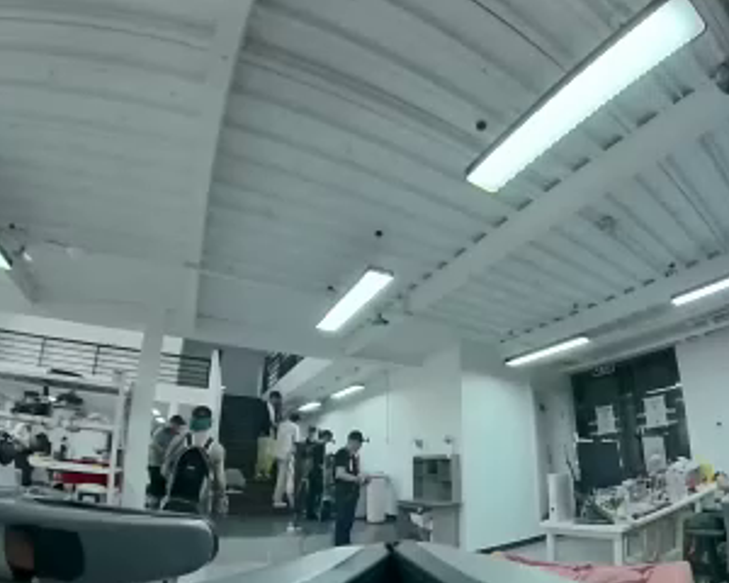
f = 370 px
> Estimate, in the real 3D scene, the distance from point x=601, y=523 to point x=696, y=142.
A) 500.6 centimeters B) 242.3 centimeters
B
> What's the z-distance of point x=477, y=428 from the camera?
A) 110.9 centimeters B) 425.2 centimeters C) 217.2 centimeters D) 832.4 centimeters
B
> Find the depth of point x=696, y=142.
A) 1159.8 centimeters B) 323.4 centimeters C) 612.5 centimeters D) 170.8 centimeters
D
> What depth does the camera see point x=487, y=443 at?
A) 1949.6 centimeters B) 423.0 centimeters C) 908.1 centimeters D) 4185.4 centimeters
B
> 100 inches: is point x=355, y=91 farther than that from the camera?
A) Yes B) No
B
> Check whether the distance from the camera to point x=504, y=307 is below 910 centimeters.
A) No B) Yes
B
